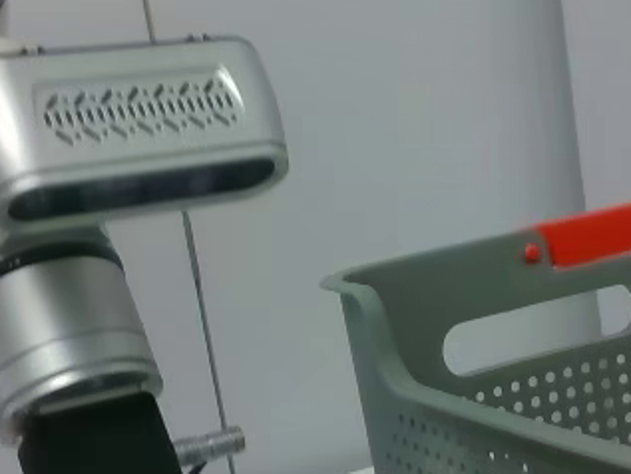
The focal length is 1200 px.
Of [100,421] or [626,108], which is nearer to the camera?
[100,421]

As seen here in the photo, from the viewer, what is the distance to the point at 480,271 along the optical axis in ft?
1.93

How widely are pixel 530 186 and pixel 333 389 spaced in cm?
22.9

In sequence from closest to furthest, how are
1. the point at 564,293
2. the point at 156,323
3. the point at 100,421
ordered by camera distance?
the point at 100,421 → the point at 564,293 → the point at 156,323

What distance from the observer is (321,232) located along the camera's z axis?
918mm

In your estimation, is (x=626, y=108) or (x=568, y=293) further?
(x=626, y=108)

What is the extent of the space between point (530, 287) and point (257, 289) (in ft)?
1.12

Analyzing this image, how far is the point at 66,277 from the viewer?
1.360 feet

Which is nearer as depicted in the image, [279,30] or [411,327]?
[411,327]

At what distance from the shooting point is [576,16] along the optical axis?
0.93 m

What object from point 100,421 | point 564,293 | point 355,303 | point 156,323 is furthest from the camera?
point 156,323

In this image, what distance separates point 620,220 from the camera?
2.020 feet

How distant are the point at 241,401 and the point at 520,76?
0.34 metres

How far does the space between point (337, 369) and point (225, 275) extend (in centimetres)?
11.8

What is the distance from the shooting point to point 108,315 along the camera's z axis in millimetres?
414

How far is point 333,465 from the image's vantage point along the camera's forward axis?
93.8 centimetres

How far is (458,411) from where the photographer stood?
0.42 metres

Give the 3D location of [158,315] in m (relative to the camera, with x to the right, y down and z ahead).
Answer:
(-0.115, 0.058, 0.878)

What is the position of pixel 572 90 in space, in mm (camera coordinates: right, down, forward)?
(199, -113, 955)

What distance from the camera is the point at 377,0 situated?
0.92 metres

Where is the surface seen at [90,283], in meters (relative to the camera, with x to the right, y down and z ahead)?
(-0.078, 0.016, 0.418)

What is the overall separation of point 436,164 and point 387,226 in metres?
0.06

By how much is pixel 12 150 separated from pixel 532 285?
0.32 metres
